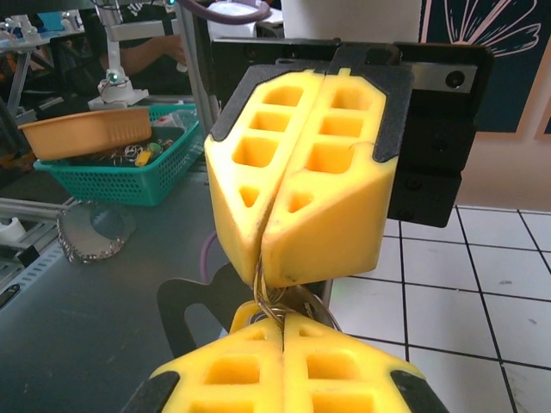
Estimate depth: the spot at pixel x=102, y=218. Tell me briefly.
It's 26 inches away.
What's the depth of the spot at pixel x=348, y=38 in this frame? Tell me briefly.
I'd estimate 5 inches.
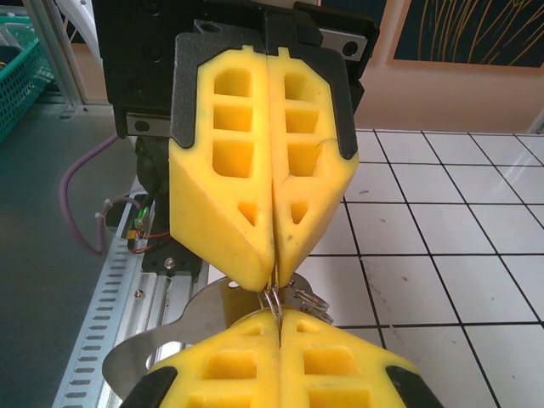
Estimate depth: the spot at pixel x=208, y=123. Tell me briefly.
It's 3 inches away.
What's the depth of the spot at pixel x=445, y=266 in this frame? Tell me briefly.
I'd estimate 18 inches.
